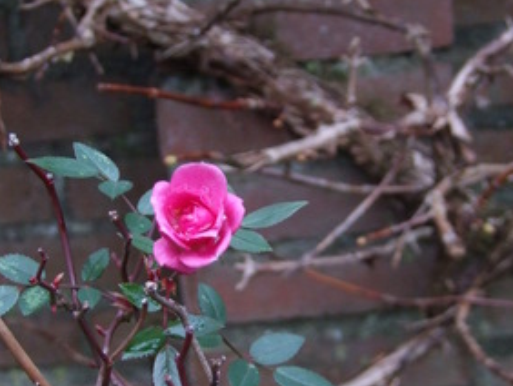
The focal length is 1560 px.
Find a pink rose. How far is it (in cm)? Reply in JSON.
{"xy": [193, 217], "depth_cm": 69.3}
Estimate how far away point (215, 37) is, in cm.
110.4
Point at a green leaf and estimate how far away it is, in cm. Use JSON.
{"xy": [306, 385], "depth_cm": 74.0}
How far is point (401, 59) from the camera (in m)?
1.149
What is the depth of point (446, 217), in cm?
111.8
